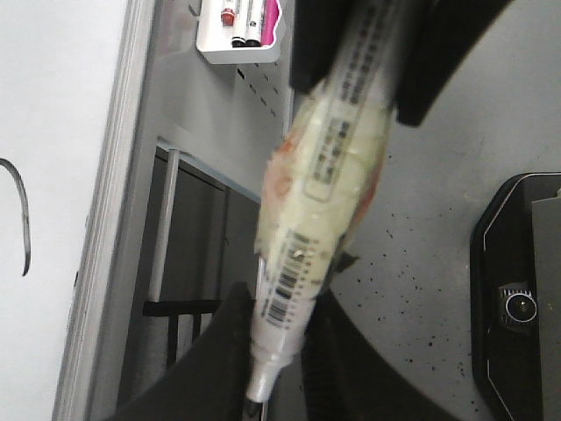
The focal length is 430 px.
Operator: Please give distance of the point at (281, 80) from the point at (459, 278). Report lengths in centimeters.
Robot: 58.6
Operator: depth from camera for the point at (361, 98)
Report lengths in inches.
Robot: 3.1
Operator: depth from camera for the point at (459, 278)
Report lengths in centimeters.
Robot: 94.3
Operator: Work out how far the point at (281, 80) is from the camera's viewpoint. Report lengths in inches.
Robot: 27.5
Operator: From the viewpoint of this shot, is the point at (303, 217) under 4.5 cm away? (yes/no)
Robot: no
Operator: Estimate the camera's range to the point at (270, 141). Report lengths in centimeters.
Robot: 63.9
